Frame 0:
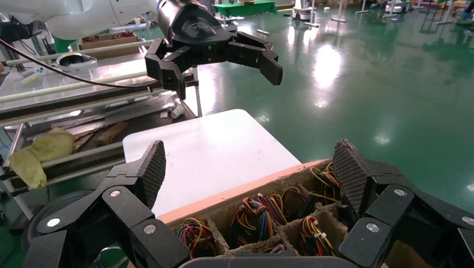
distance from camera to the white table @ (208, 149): 100.6 cm.
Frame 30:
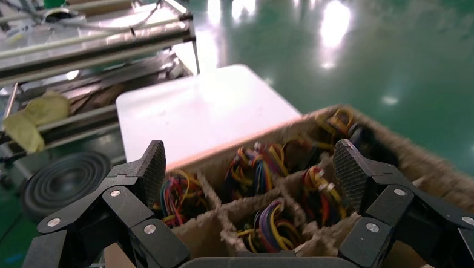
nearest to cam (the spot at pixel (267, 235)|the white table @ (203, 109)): The spot at pixel (267, 235).
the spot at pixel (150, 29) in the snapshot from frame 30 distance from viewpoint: 127.0 cm.
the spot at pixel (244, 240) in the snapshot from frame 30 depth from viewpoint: 32.0 cm.
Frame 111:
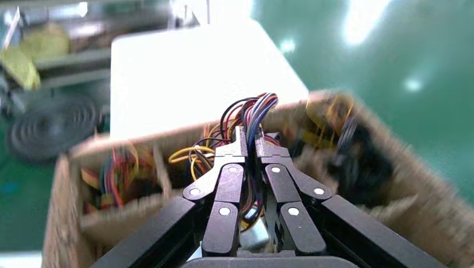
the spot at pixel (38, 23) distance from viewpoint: 153.6 cm.
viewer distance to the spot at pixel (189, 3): 163.1 cm.
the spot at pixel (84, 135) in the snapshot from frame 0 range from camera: 157.6 cm.
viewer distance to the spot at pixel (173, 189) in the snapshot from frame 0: 83.5 cm.
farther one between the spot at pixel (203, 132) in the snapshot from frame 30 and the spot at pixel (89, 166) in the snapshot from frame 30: The spot at pixel (89, 166) in the snapshot from frame 30.
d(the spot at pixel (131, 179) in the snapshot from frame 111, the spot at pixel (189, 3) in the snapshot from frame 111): 159.6 cm.
